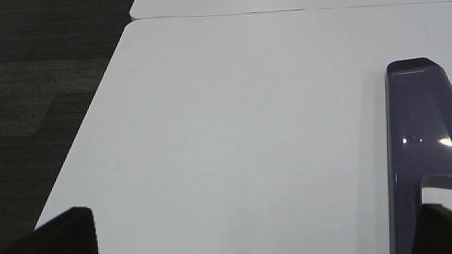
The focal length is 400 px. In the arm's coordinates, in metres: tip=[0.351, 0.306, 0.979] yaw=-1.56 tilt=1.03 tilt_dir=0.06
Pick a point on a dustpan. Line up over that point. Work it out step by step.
Dustpan: at (429, 162)
Going straight down, the gripper lands: below the image
Gap right in the image ≈ 0.178 m
Gap up in the image ≈ 0.194 m
Image right, in the arm's axes = (cos(yaw), sin(yaw)) = (cos(-1.56), sin(-1.56)) = (0.011, -1.000)
Image up, in the arm's axes = (-sin(yaw), cos(yaw)) = (1.000, 0.011)
Move = gap right * image right + gap up * image up = 0.178 * (0.011, -1.000) + 0.194 * (1.000, 0.011) = (0.196, -0.176) m
New position = tip + move = (0.351, 0.306) + (0.196, -0.176) = (0.547, 0.130) m
Distance to move = sqrt(0.196^2 + (-0.176)^2) = 0.263 m
Already lined up (within 0.02 m)? 0.263 >= 0.02, so no
